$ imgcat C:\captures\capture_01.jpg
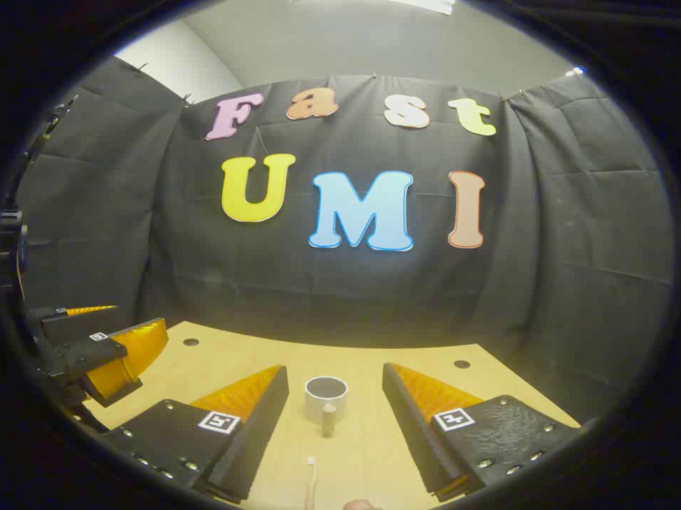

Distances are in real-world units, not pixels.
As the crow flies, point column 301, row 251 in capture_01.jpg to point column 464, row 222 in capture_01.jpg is 58.6 cm.
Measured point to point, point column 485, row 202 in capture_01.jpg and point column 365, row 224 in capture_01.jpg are 47.0 cm apart.
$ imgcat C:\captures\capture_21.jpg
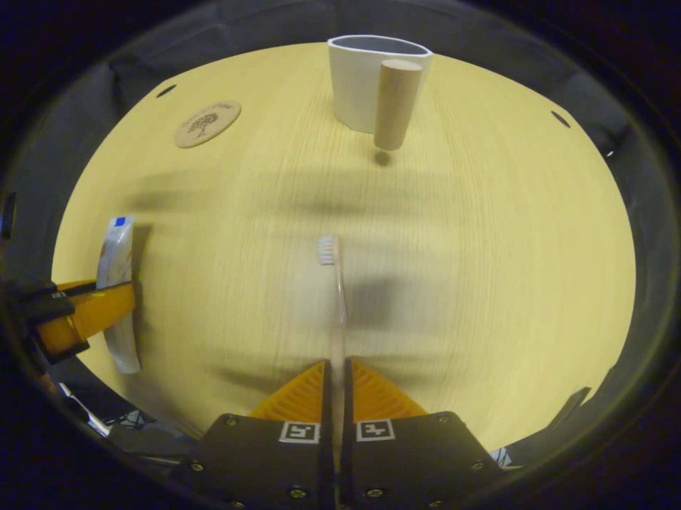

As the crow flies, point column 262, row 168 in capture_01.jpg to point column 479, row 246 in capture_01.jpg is 87.5 cm.
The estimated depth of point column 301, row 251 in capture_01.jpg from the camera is 77.2 cm.
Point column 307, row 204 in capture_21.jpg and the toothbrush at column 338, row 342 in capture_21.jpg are 11.5 cm apart.
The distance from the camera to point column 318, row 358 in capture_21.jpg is 14.1 cm.
